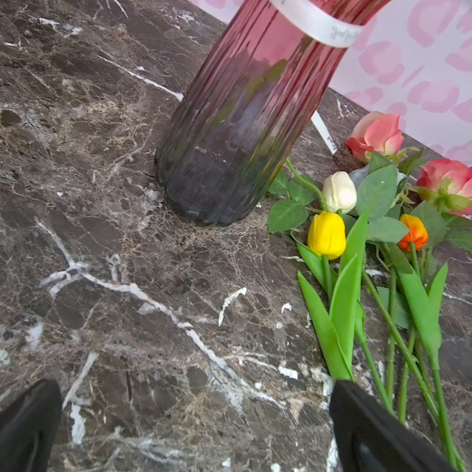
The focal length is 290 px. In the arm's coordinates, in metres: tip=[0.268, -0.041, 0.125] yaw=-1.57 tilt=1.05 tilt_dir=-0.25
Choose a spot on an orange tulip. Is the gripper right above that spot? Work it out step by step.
Orange tulip: at (416, 237)
Going straight down, the gripper lands at: (125, 402)
Error right in the image ~ 0.299 m
Error up in the image ~ 0.151 m
Image right, in the arm's axes = (cos(yaw), sin(yaw)) = (cos(-1.57), sin(-1.57)) = (0.001, -1.000)
Image up, in the arm's axes = (-sin(yaw), cos(yaw)) = (1.000, 0.001)
Move = error right * image right + error up * image up = 0.299 * (0.001, -1.000) + 0.151 * (1.000, 0.001) = (0.151, -0.299) m
Target = tip + move = (0.268, -0.041) + (0.151, -0.299) = (0.419, -0.340) m
Distance to move = sqrt(0.151**2 + (-0.299)**2) = 0.335 m
Lined up (within 0.02 m)? 0.335 >= 0.02, so no
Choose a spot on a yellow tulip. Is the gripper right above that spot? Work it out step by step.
Yellow tulip: at (328, 233)
Going straight down, the gripper lands at: (125, 402)
Error right in the image ~ 0.172 m
Error up in the image ~ 0.133 m
Image right, in the arm's axes = (cos(yaw), sin(yaw)) = (cos(-1.57), sin(-1.57)) = (0.001, -1.000)
Image up, in the arm's axes = (-sin(yaw), cos(yaw)) = (1.000, 0.001)
Move = error right * image right + error up * image up = 0.172 * (0.001, -1.000) + 0.133 * (1.000, 0.001) = (0.133, -0.172) m
Target = tip + move = (0.268, -0.041) + (0.133, -0.172) = (0.401, -0.213) m
Distance to move = sqrt(0.133**2 + (-0.172)**2) = 0.217 m
Lined up (within 0.02 m)? 0.217 >= 0.02, so no
